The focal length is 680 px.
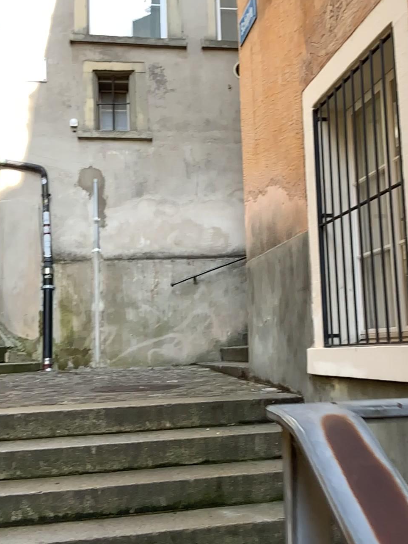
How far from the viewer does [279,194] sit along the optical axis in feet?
15.4

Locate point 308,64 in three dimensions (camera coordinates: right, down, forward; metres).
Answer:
(0.61, -1.22, 3.97)

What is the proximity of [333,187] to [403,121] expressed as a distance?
1167 millimetres

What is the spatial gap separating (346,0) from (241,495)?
2580 mm

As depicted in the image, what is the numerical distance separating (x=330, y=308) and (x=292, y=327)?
0.48 metres

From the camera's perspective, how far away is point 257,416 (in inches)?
162

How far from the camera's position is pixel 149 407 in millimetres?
4031

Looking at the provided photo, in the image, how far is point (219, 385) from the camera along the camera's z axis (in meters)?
4.38

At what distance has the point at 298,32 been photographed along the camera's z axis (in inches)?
162

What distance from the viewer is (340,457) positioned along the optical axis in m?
0.46

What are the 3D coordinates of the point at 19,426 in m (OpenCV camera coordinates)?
(-1.04, 0.87, 3.91)

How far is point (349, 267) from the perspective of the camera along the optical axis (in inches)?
152

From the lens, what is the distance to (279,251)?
182 inches

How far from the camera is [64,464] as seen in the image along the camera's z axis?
3.63 m

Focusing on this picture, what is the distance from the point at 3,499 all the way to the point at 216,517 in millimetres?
1016

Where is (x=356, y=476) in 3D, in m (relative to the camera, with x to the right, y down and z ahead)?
(0.10, 0.13, 0.44)
